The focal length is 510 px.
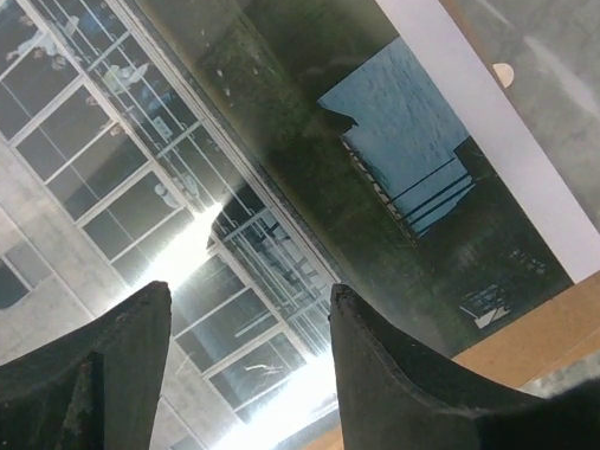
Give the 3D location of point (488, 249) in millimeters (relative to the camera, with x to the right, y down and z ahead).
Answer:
(61, 8, 171)

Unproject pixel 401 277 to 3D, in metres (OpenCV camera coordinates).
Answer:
(0.034, 0.018, 0.175)

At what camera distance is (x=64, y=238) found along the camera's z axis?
0.18 metres

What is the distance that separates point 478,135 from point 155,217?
0.359 feet

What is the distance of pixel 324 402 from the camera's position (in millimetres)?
187

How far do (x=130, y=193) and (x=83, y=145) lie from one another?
0.90 inches

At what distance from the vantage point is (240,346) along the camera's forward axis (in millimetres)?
185

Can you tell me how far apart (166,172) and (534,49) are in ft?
0.40

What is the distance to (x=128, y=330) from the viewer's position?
0.334ft

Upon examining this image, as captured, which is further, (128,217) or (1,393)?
(128,217)

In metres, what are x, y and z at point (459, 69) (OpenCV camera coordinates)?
(0.048, -0.047, 0.160)

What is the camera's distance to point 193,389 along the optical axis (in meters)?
0.19

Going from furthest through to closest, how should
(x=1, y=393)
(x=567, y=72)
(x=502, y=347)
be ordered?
(x=502, y=347) > (x=567, y=72) > (x=1, y=393)

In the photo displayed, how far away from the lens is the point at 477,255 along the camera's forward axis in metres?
0.17

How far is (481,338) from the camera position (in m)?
0.18

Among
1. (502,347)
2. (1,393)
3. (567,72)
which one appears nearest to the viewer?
(1,393)

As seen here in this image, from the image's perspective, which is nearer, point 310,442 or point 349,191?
point 349,191

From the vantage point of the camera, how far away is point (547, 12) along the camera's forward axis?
6.10 inches

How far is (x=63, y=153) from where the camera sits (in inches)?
6.79

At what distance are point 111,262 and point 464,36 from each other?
138mm

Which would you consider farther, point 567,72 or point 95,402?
point 567,72

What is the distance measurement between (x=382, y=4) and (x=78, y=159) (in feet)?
0.37
